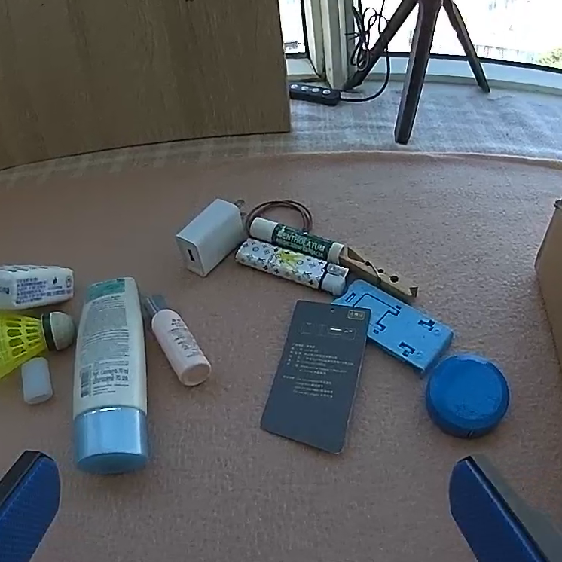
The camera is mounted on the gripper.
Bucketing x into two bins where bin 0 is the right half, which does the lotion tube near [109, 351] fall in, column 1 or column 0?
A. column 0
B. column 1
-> B
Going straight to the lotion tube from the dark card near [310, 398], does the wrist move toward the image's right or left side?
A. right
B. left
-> B
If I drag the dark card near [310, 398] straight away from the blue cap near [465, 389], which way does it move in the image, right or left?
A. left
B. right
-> A
